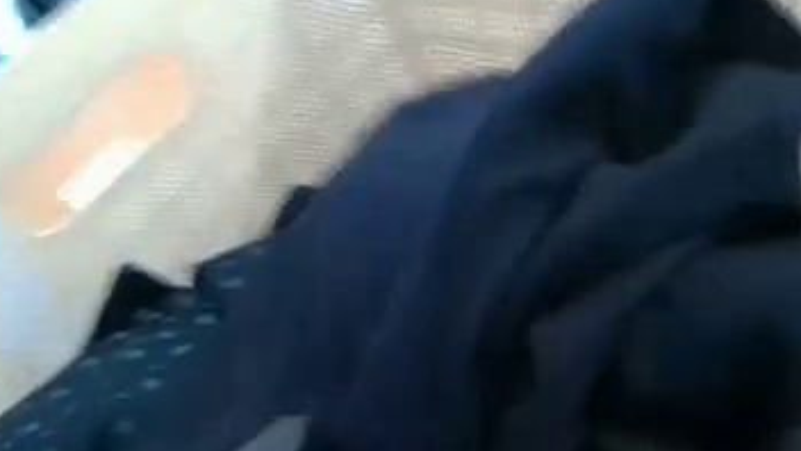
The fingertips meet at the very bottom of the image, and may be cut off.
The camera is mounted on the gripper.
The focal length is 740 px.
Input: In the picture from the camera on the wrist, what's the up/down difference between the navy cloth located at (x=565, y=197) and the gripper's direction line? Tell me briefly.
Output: Jog 3.9 centimetres up.
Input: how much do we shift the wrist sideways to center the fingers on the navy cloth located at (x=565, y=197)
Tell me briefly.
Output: That's 1.2 centimetres right.
